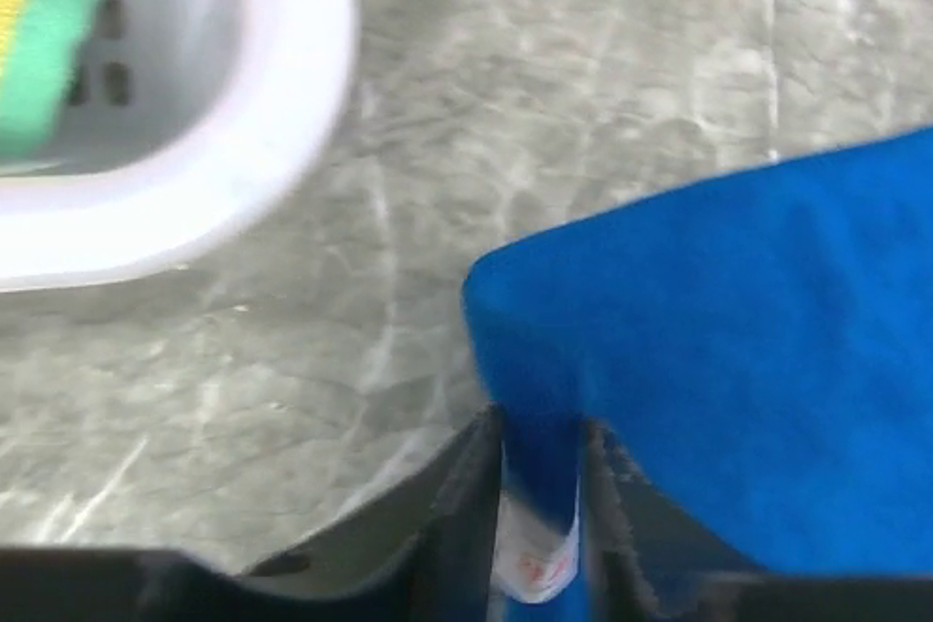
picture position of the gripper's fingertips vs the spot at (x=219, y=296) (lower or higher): lower
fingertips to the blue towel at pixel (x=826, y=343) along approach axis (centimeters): 8
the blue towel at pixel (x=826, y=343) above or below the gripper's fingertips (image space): above
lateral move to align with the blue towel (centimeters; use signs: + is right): 9
